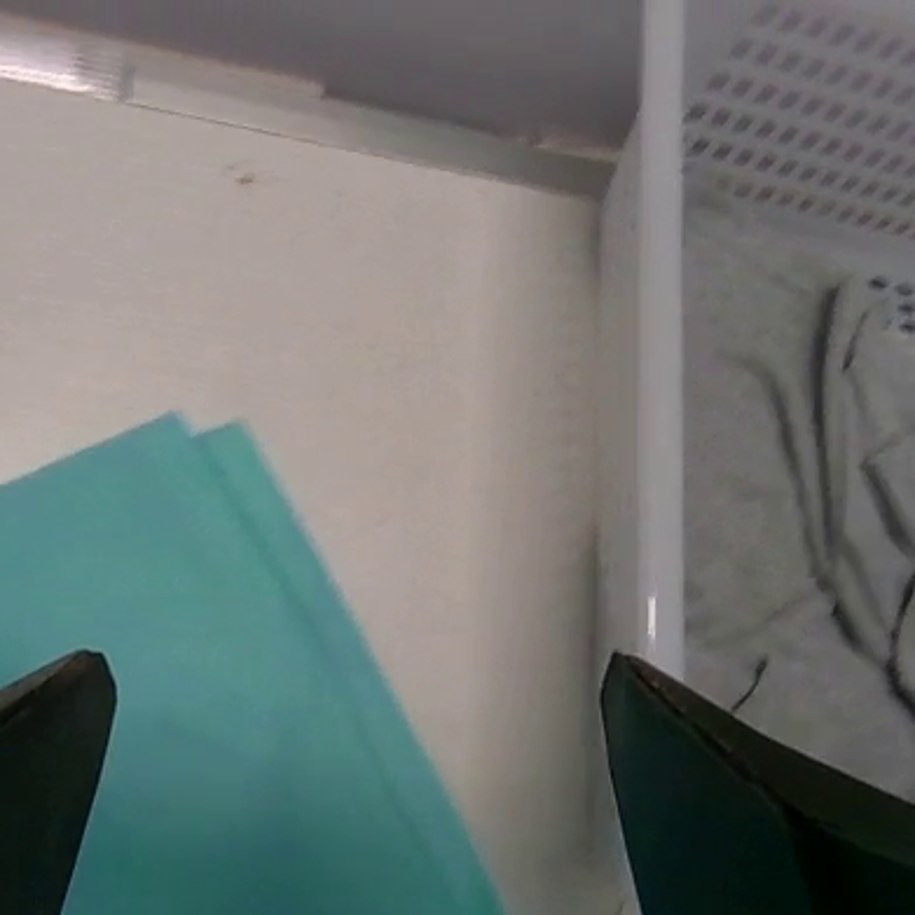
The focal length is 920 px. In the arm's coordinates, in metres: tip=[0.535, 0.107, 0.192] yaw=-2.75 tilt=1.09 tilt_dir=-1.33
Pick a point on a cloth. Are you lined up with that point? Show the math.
Cloth: pixel (843, 611)
Spot straight below the gripper: (243, 709)
Offset right in the image ≈ 0.233 m
Offset up in the image ≈ 0.040 m
Image right, in the arm's axes = (cos(yaw), sin(yaw)) = (cos(-2.75), sin(-2.75)) = (-0.924, -0.382)
Image up, in the arm's axes = (-sin(yaw), cos(yaw)) = (0.382, -0.924)
Move = offset right × image right + offset up × image up = 0.233 × (-0.924, -0.382) + 0.040 × (0.382, -0.924) = (-0.200, -0.126) m
Target = tip + move = (0.535, 0.107) + (-0.200, -0.126) = (0.335, -0.019) m
Distance to move = √((-0.200)² + (-0.126)²) = 0.236 m
Lined up (within 0.02 m)? 0.236 ≥ 0.02, so no
